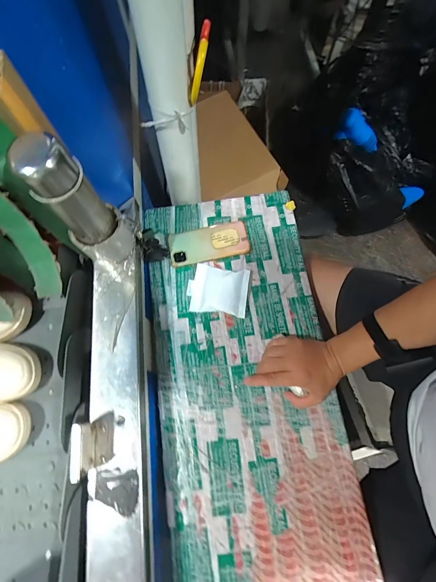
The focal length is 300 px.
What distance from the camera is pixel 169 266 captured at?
0.611m

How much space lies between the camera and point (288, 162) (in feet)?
4.058

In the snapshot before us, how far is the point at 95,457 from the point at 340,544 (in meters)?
0.401

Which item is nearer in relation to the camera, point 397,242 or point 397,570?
point 397,570

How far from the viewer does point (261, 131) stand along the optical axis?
1.278 m

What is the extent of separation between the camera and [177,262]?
610 mm

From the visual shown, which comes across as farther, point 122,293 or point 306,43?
point 306,43

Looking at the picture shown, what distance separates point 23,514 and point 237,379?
39.8 cm

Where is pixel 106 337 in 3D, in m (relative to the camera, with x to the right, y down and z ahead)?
(-0.187, 0.079, 0.504)

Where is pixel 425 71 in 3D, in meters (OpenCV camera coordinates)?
(0.793, -0.838, 1.145)

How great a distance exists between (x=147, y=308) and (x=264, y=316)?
22.4 cm

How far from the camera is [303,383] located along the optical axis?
48.7cm

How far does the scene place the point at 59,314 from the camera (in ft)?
1.782

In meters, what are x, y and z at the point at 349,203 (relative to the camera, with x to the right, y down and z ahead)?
(0.544, -0.360, 1.236)

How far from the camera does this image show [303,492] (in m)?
0.490

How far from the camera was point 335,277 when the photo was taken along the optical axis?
0.645m

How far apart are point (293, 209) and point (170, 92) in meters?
0.337

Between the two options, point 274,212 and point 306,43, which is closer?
point 274,212

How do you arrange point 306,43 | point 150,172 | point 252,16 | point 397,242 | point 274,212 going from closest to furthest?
point 274,212, point 150,172, point 397,242, point 306,43, point 252,16

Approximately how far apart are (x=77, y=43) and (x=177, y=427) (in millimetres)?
612

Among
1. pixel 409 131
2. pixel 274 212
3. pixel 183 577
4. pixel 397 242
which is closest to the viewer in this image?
pixel 183 577

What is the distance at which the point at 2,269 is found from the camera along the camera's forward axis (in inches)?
18.94

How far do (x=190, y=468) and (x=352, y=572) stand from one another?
286 millimetres
